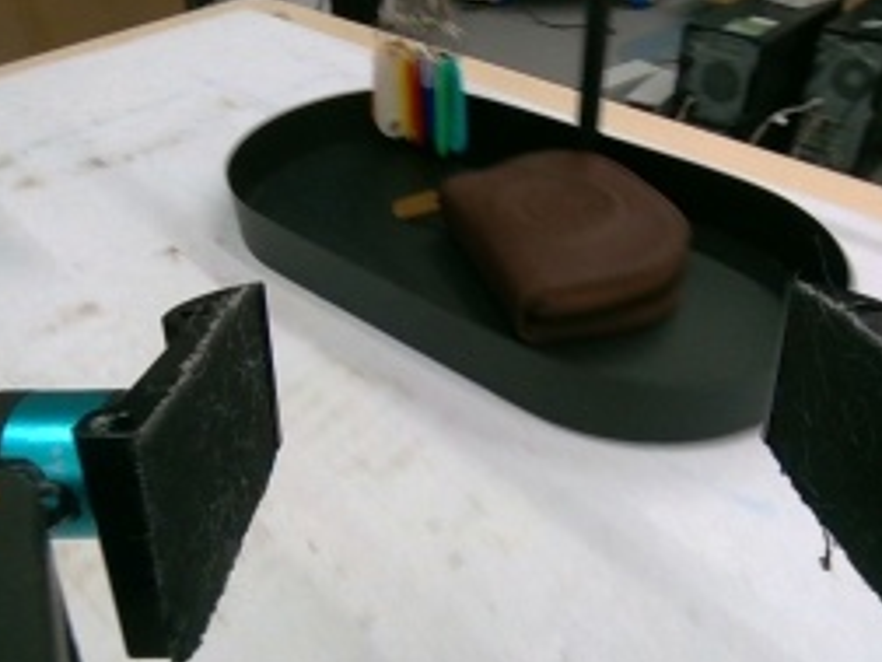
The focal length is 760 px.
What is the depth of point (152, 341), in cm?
31.3
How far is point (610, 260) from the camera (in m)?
0.297
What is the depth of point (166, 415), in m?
0.076
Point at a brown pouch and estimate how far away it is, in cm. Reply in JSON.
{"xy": [572, 236], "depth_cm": 30.7}
